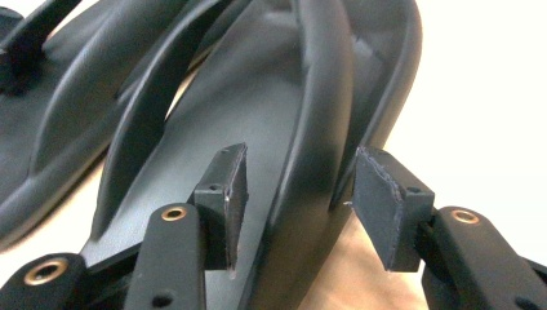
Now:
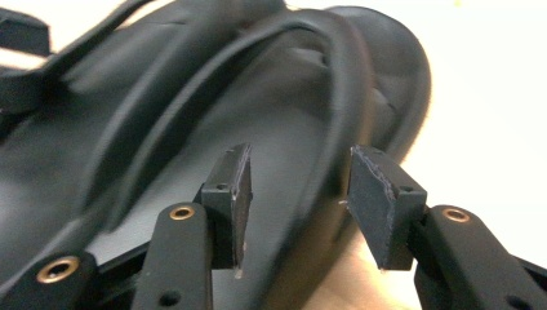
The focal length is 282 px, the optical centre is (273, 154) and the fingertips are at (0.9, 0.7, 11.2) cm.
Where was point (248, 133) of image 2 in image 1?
[227, 111]
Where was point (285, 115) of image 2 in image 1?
[265, 87]
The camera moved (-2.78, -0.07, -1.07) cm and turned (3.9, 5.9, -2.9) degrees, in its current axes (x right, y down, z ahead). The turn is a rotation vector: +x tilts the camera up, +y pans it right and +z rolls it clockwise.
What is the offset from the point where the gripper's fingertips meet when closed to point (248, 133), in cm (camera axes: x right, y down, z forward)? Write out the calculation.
Match in image 1: (227, 111)
Lens distortion: small
With the camera's turn undone = (227, 111) rotated by (-3.9, -5.9, 2.9) degrees = (199, 127)
Parallax in x = 199 − 248 = -49 px
Pixels from centre = 199 − 273 = -74 px
Depth = (focal length × move right − pixels from centre × move ahead) / parallax = (282 × (-2.78) − (-74) × (-1.07)) / (-49) = (-783.96 − 79.18) / (-49) = -863.14 / (-49) = 17.6 cm
Right of the camera = (x − centre x) × depth / focal length = (248 − 273) × 17.6 / 282 = -1.6 cm
Down from the camera = (y − centre y) × depth / focal length = (133 − 154) × 17.6 / 282 = -1.3 cm
From the fingertips = (right, down, depth) − fingertips = (-1.6, -1.3, 17.6) − (0.9, 0.7, 11.2) = (-2.5, -2.0, 6.4) cm
Would closing now pinch that exact spot? no
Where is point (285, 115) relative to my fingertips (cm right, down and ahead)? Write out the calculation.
Match in image 1: (265, 87)
Lens distortion: small
With the camera's turn undone = (265, 87) rotated by (-3.9, -5.9, 2.9) degrees = (239, 106)
Parallax in x = 239 − 285 = -46 px
Pixels from centre = 239 − 273 = -34 px
Depth = (focal length × move right − pixels from centre × move ahead) / parallax = (282 × (-2.78) − (-34) × (-1.07)) / (-46) = (-783.96 − 36.38) / (-46) = -820.34 / (-46) = 17.8 cm
Right of the camera = (x − centre x) × depth / focal length = (285 − 273) × 17.8 / 282 = 0.8 cm
Down from the camera = (y − centre y) × depth / focal length = (115 − 154) × 17.8 / 282 = -2.5 cm
From the fingertips = (right, down, depth) − fingertips = (0.8, -2.5, 17.8) − (0.9, 0.7, 11.2) = (-0.1, -3.2, 6.6) cm
Would closing now pinch that exact spot? no
